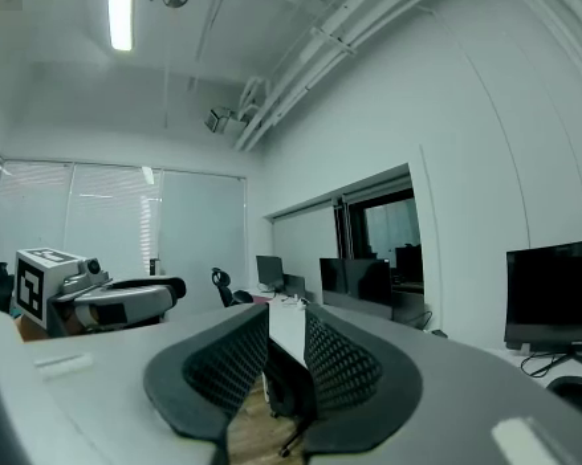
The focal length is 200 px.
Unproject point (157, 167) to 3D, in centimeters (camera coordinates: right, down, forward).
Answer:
(-173.2, -80.7, 219.5)

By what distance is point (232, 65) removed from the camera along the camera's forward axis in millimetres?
2068

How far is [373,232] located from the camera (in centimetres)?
162.1

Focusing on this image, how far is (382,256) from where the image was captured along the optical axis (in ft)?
5.09

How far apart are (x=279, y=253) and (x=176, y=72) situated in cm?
296.7

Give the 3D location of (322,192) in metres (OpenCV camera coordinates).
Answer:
(0.295, -0.365, 1.805)

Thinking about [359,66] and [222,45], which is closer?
[359,66]

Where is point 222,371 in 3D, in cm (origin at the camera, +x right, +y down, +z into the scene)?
(-2.7, 5.6, 7.1)

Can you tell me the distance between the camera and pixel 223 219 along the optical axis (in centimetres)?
263.3

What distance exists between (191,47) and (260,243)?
2.80 meters

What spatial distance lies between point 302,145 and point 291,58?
1.23 metres

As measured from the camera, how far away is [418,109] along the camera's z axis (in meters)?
1.00

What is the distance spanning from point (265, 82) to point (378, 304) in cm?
226.3

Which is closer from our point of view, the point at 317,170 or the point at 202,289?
the point at 317,170

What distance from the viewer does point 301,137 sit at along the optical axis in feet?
6.83

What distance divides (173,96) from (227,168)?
141.6cm

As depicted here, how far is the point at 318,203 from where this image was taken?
2093 millimetres

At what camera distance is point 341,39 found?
1.09m

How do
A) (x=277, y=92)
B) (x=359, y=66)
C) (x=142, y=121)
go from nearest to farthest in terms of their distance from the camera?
(x=359, y=66)
(x=277, y=92)
(x=142, y=121)

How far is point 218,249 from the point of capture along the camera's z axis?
8.422 ft

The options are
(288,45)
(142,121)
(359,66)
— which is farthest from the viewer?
(142,121)

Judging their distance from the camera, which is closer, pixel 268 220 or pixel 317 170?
pixel 317 170

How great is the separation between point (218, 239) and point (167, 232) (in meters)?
0.65
